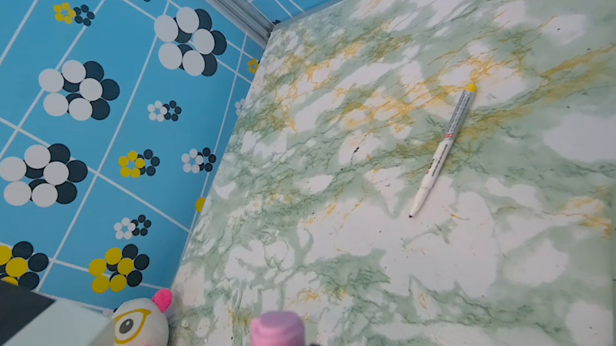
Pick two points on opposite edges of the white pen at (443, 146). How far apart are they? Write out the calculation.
True size ≈ 12.9 cm
Opposite edges: (413, 216), (472, 83)
Apparent size = √((472 - 413)² + (216 - 83)²) = 145 px
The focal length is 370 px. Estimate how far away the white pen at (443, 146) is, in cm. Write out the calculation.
Distance = focal length · true size / apparent size = 370 · 12.9 / 145 = 32.9 cm
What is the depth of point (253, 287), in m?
0.474
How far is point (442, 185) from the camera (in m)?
0.338
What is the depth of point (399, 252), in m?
0.343
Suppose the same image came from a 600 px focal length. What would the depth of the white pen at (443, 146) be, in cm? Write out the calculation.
Distance = focal length · true size / apparent size = 600 · 12.9 / 145 = 53.4 cm
